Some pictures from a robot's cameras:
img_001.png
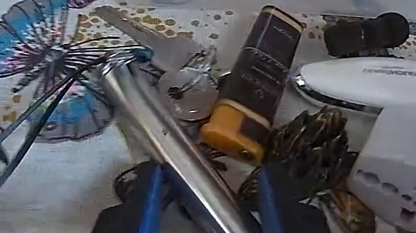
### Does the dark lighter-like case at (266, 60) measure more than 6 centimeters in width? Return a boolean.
false

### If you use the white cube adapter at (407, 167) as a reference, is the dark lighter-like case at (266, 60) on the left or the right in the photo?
left

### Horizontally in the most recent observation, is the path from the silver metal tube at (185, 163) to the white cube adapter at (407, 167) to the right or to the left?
right

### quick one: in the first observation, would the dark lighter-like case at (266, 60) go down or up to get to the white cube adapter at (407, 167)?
down

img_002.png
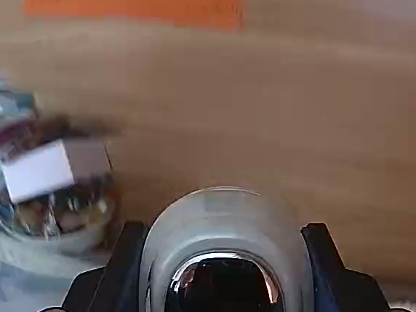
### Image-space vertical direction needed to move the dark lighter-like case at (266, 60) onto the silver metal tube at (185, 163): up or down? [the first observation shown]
down

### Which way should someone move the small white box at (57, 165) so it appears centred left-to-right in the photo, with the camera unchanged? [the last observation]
right

